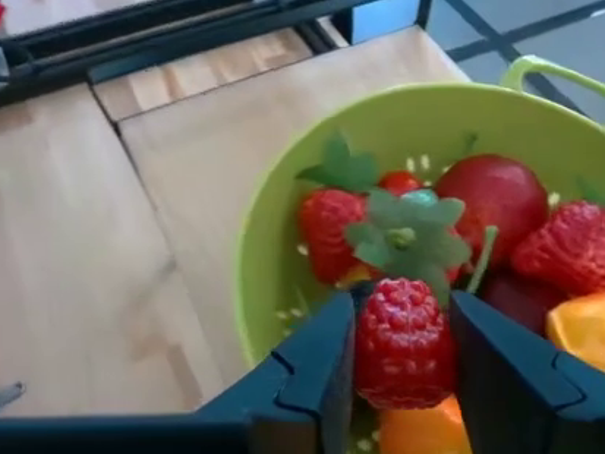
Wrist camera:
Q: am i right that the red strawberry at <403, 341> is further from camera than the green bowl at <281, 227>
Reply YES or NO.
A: NO
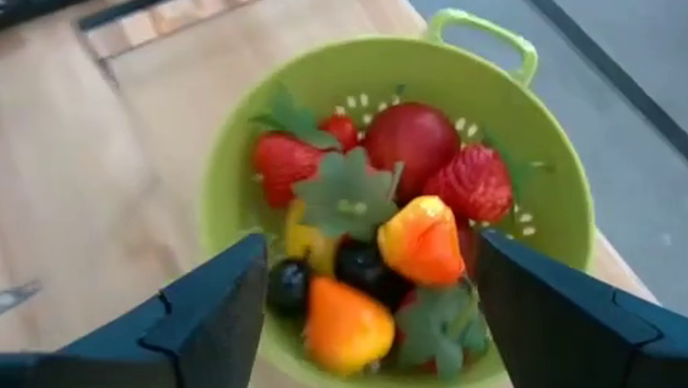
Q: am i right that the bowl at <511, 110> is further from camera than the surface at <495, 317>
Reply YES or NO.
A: YES
